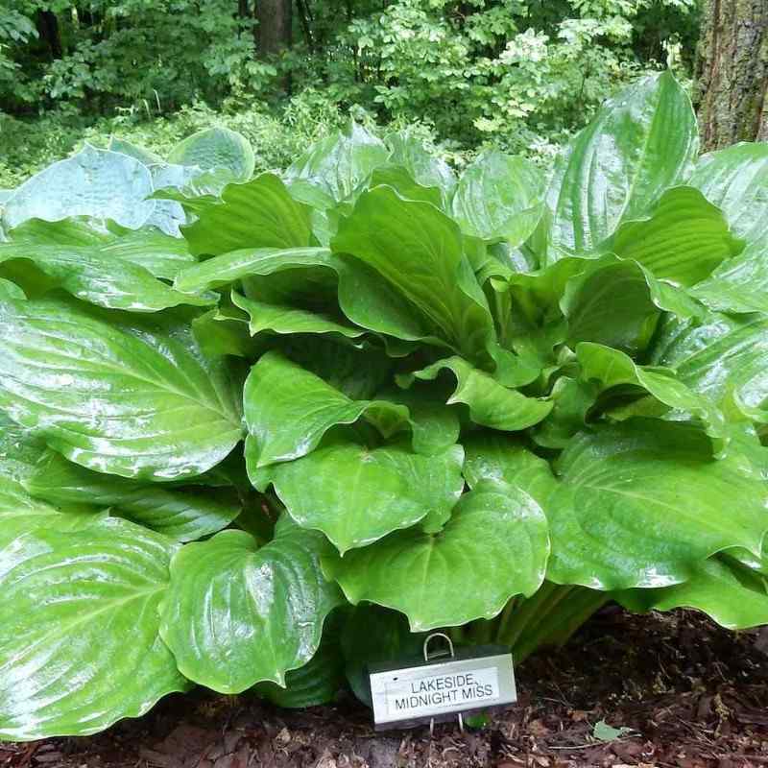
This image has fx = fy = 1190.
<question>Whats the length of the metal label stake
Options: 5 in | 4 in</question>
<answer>4 in</answer>
